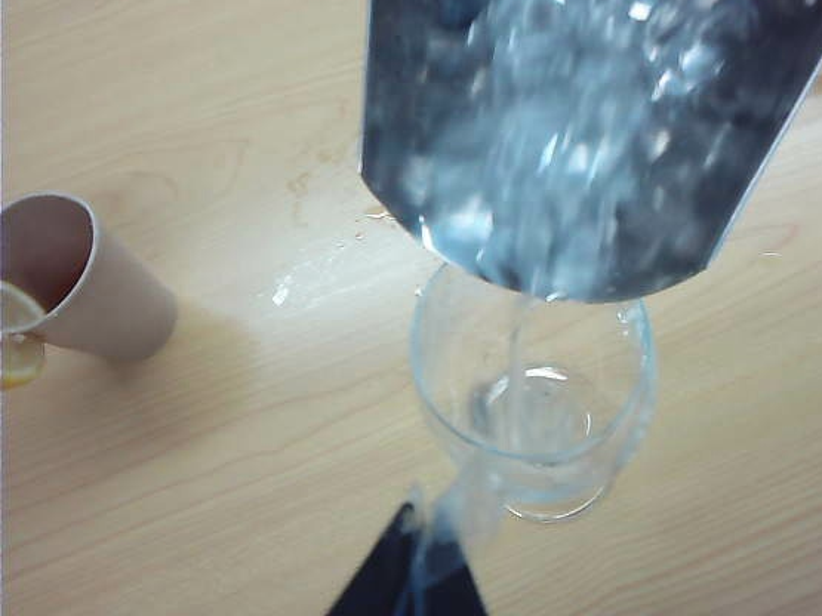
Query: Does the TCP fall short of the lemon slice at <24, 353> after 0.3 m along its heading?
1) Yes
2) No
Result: 2) No
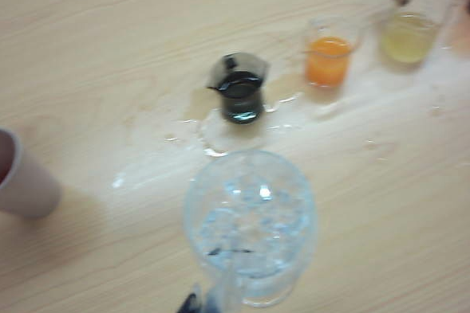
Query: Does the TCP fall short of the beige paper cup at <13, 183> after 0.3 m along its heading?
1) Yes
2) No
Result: 2) No
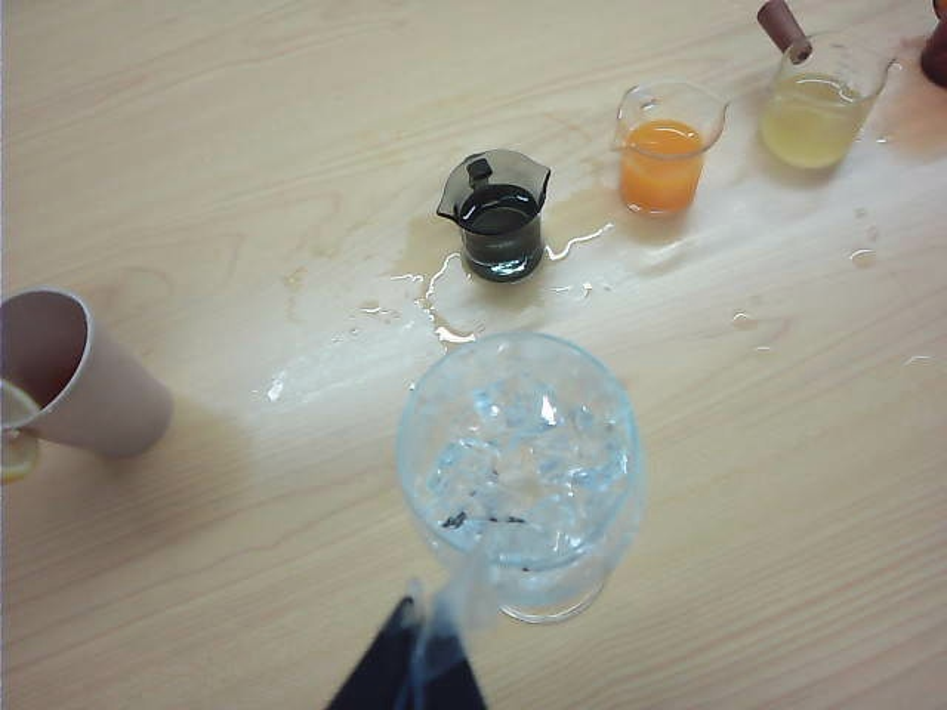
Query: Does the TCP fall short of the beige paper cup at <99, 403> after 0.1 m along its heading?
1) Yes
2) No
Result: 1) Yes
